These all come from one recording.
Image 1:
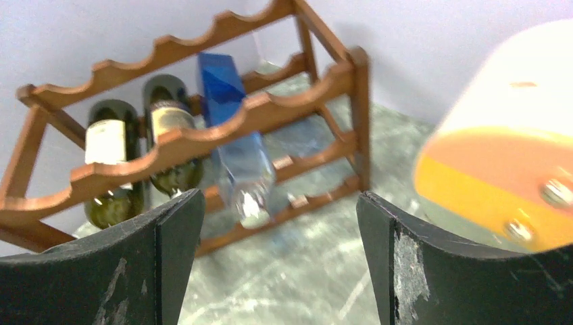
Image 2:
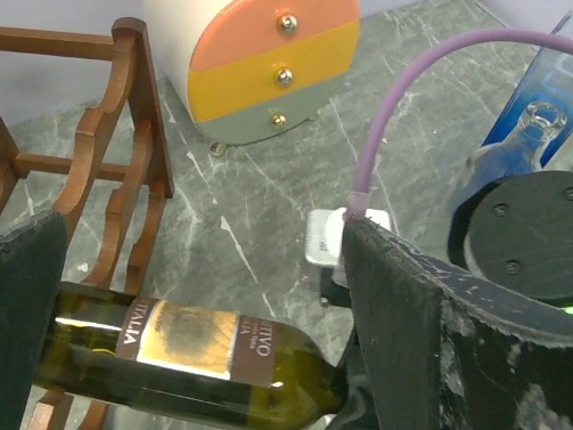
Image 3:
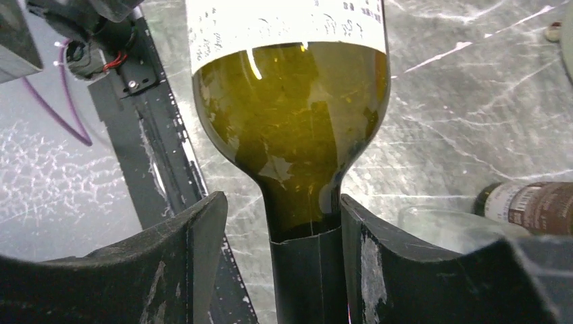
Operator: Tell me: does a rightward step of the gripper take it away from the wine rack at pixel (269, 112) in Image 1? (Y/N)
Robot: Y
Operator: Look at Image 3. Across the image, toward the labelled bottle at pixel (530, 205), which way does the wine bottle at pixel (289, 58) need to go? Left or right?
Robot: Right
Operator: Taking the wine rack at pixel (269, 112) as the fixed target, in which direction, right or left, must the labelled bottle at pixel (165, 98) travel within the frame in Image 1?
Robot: Right
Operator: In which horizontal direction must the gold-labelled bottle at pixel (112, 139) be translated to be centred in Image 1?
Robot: Right
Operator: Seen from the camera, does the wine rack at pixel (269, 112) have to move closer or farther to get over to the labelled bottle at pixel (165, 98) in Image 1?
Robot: Farther
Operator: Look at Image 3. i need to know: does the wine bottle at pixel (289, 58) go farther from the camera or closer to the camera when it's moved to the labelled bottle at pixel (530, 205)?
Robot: Farther
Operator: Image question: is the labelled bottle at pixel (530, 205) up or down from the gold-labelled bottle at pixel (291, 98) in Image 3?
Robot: Down
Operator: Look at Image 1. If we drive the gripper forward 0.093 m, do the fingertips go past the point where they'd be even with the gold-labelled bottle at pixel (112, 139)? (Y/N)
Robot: N
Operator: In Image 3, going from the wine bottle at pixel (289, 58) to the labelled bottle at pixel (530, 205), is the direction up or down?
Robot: Down
